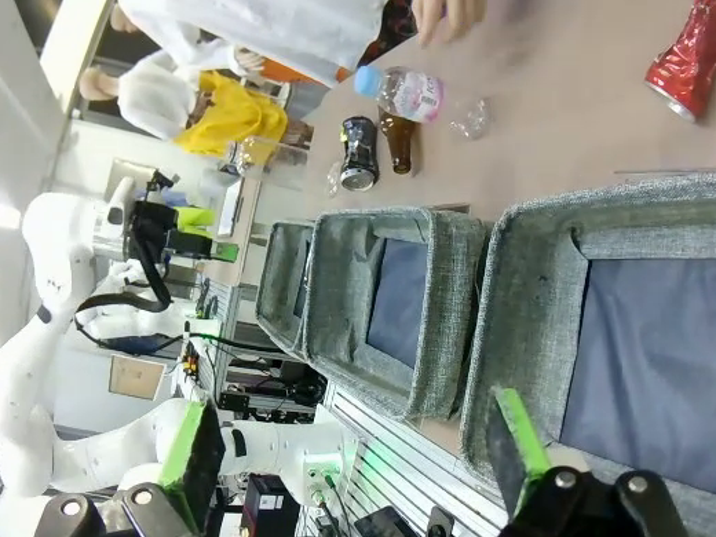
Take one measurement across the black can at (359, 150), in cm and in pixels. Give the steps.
Actual size ~ 13.2 cm
Endpoints: (359, 116), (359, 190)
Apparent size = 190 - 116 = 74 px
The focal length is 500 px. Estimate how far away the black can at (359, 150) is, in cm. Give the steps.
Distance from the camera = focal length * actual size / apparent size = 500 * 13.2 / 74 = 89.2 cm
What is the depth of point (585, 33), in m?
0.432
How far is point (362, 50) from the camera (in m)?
1.197
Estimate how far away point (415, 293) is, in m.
0.646
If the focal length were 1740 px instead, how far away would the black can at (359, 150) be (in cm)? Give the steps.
Distance from the camera = focal length * actual size / apparent size = 1740 * 13.2 / 74 = 310.4 cm
